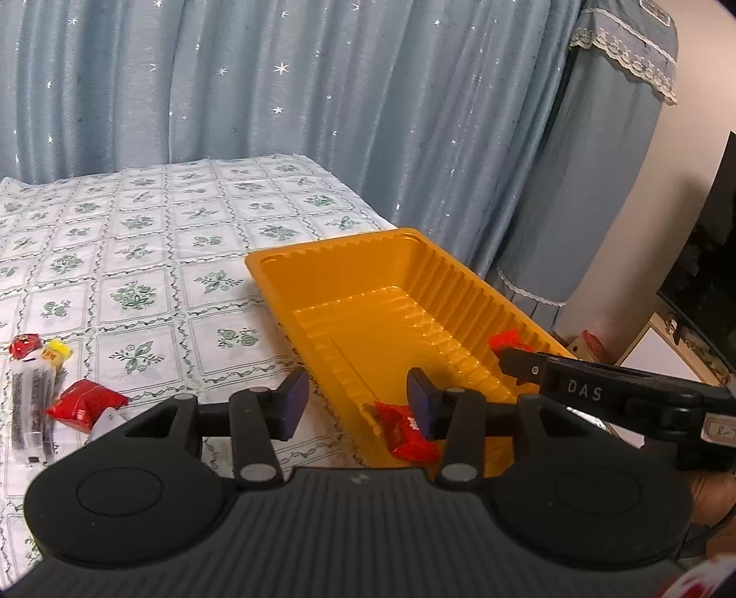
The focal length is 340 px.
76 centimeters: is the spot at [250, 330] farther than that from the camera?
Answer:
no
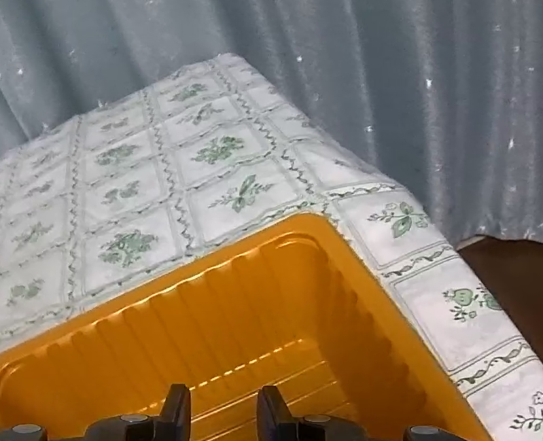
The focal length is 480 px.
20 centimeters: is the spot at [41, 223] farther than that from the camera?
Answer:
yes
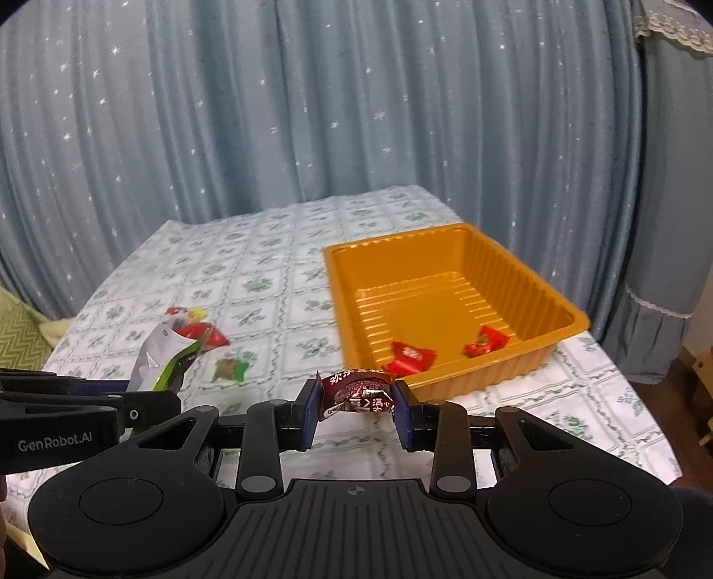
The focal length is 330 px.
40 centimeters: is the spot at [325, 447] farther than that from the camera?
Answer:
no
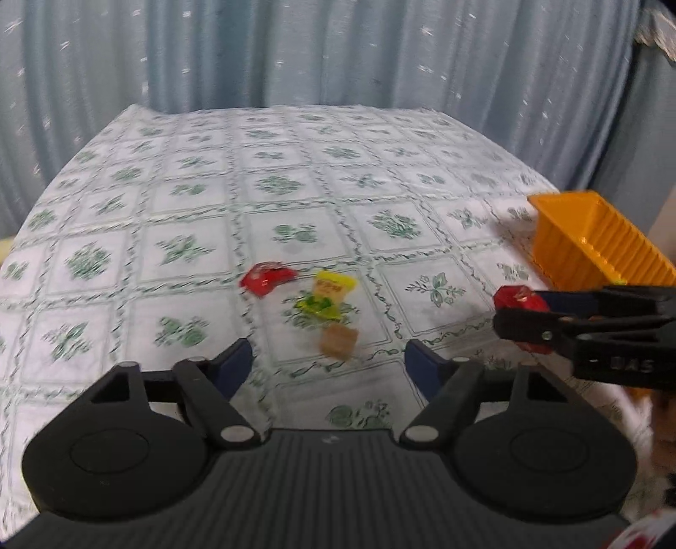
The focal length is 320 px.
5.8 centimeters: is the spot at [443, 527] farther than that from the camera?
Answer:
no
